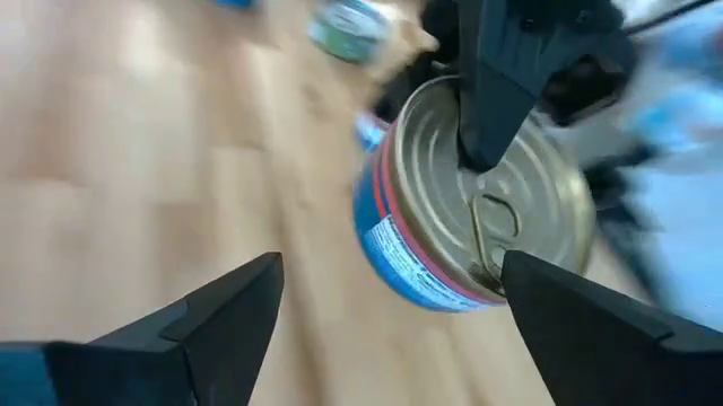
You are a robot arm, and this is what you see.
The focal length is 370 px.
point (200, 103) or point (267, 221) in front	point (267, 221)
